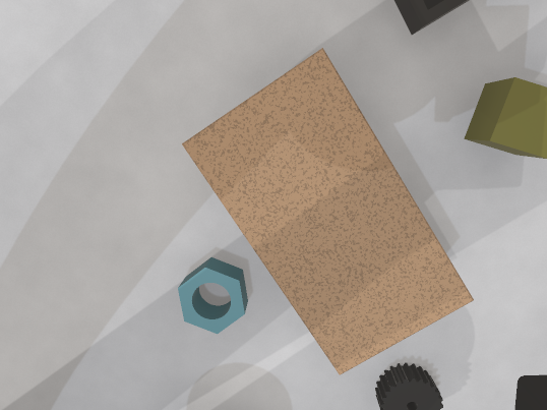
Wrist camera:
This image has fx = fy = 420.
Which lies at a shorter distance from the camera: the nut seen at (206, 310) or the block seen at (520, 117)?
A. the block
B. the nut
A
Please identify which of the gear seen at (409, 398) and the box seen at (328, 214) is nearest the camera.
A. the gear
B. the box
B
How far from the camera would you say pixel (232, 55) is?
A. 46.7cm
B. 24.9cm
B
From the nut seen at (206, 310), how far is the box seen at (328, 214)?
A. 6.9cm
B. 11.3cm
B
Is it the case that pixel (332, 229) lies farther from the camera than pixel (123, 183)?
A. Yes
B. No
B
